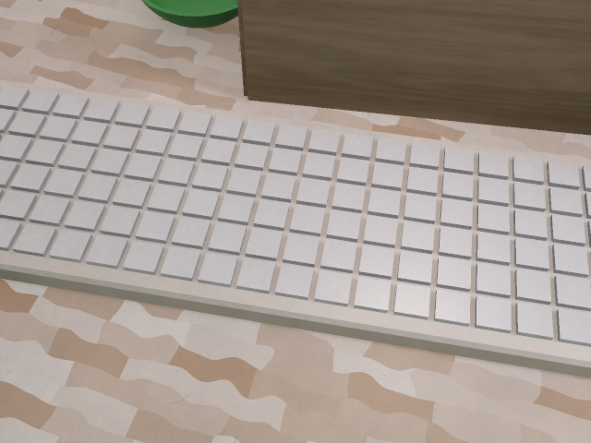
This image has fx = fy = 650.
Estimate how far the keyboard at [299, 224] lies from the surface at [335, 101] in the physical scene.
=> 10.6 cm
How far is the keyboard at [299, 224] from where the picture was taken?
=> 33.6 cm
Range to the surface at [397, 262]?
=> 32.7 cm
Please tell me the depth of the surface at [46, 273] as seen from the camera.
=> 32.1 cm
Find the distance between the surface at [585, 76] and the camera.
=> 36.6 cm
